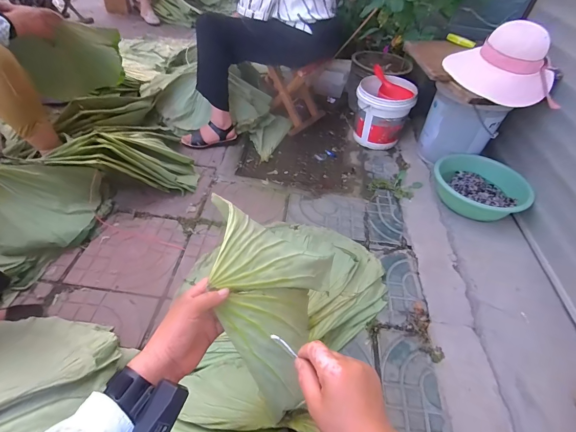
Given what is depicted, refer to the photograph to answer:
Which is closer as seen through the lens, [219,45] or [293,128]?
[219,45]

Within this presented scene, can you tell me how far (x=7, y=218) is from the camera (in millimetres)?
916

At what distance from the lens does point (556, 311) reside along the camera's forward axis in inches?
33.65

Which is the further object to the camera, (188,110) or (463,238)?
(188,110)

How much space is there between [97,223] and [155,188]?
0.226 meters

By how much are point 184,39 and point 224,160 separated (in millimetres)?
1542

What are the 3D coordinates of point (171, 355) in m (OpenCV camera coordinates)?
(-0.133, 0.160, 0.357)

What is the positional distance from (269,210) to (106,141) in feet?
1.914

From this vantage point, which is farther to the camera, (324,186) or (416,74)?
(416,74)

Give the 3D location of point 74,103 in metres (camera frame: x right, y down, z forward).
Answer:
(-0.799, -0.421, 1.171)

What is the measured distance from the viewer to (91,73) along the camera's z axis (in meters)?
1.331

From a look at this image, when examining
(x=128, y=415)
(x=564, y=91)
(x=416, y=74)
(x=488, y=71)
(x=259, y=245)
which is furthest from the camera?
(x=416, y=74)

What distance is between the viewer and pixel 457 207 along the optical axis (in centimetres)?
118.9

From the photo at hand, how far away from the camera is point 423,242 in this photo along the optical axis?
1125 mm

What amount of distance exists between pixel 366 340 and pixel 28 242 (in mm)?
1035

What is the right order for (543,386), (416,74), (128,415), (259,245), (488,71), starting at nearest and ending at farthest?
(128,415), (259,245), (543,386), (488,71), (416,74)

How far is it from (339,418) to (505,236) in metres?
0.981

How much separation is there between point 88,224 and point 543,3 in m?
1.868

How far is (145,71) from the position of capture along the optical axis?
1679 millimetres

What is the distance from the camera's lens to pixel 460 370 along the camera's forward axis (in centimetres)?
83.6

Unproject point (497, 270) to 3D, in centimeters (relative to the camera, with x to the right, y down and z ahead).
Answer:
(65.0, 16.7, 96.7)

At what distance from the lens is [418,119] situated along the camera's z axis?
1552 mm

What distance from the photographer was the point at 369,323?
895 millimetres
